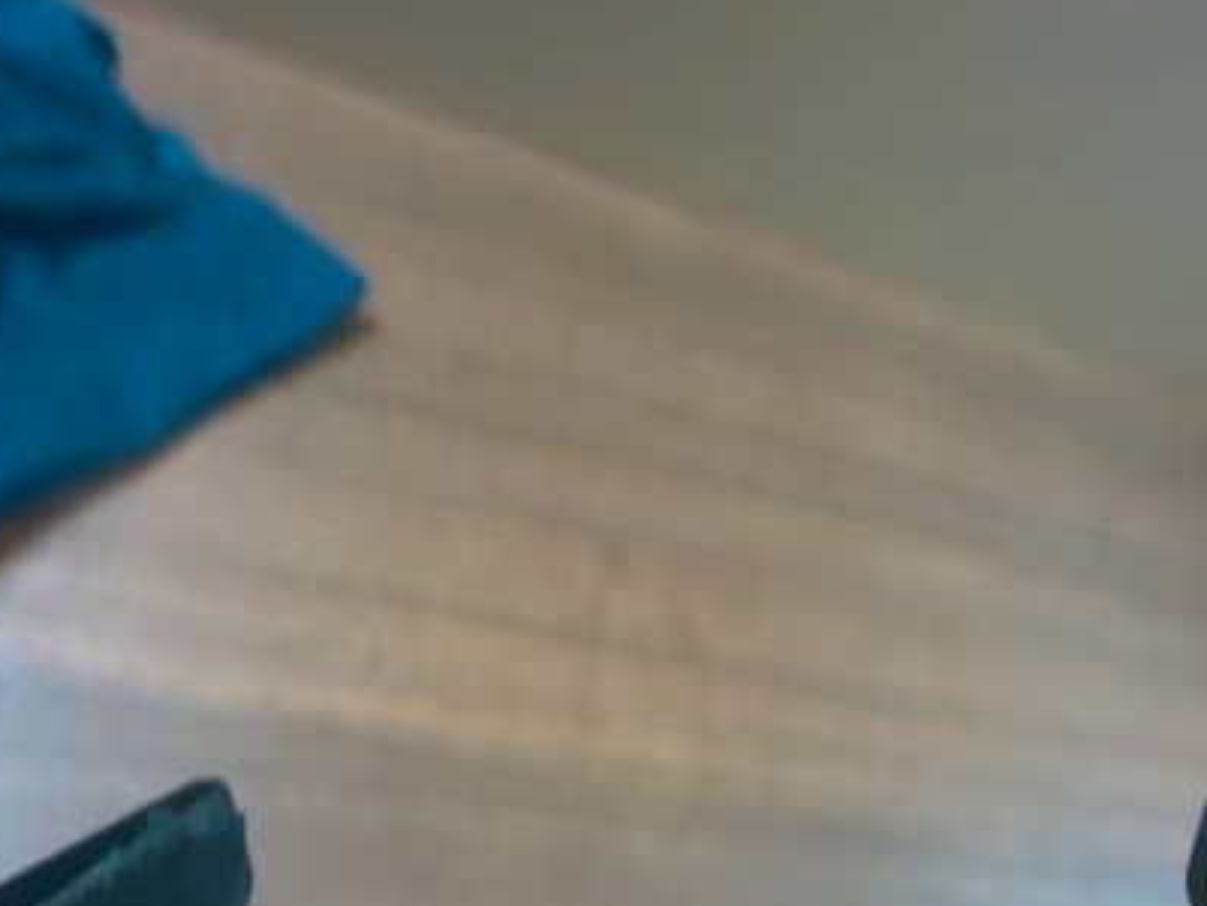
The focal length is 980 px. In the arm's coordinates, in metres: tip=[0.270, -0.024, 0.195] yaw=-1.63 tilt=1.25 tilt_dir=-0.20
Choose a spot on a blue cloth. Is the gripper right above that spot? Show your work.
Blue cloth: at (85, 287)
Spot straight below the gripper: below the picture
Offset right in the picture ≈ -0.168 m
Offset up in the picture ≈ 0.251 m
Picture right, in the arm's axes = (cos(yaw), sin(yaw)) = (cos(-1.63), sin(-1.63)) = (-0.059, -0.998)
Picture up, in the arm's axes = (-sin(yaw), cos(yaw)) = (0.998, -0.059)
Move = offset right × picture right + offset up × picture up = -0.168 × (-0.059, -0.998) + 0.251 × (0.998, -0.059) = (0.260, 0.153) m
Goal = tip + move = (0.270, -0.024) + (0.260, 0.153) = (0.530, 0.129) m
Distance to move = √(0.260² + 0.153²) = 0.302 m
Lined up (within 0.02 m)? 0.302 ≥ 0.02, so no
